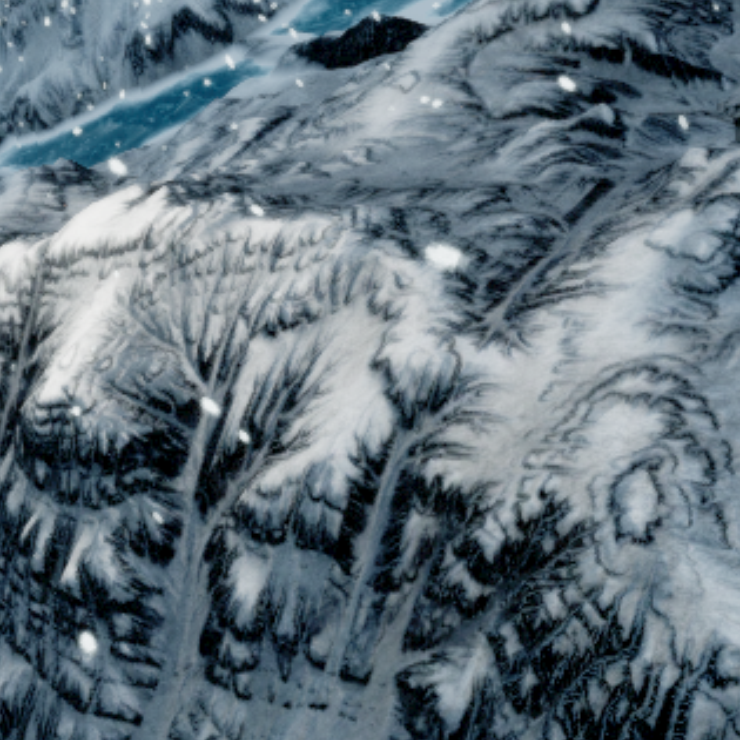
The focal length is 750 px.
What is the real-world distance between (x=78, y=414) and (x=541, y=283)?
7.40ft

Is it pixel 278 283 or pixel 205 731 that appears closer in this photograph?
pixel 205 731

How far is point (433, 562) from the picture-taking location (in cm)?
268

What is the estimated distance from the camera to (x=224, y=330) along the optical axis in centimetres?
385

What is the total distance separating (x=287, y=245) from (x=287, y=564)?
1.69 metres

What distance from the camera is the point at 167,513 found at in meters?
3.49

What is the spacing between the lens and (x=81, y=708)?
10.6ft

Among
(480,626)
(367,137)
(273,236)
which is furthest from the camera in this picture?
(367,137)

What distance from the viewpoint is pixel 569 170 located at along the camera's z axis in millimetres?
4822

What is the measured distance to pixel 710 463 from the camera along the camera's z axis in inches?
91.9

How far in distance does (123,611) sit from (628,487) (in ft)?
7.51

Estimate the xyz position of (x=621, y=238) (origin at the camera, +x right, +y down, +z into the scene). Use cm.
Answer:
(95, -47, 328)

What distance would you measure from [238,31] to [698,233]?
8544 mm

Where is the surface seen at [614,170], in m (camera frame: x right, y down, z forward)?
(1.33, -1.07, 4.86)

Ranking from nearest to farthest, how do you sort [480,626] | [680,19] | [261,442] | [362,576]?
[480,626]
[362,576]
[261,442]
[680,19]

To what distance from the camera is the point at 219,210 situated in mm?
4282

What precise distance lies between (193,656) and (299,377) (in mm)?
1372

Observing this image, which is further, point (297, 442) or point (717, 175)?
point (717, 175)

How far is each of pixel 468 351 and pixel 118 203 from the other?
2.60 m

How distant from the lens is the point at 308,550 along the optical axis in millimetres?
2961

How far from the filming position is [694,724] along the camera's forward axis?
187cm

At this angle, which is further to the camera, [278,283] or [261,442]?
[278,283]

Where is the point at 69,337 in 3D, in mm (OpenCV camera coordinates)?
(-1663, -178, 4033)
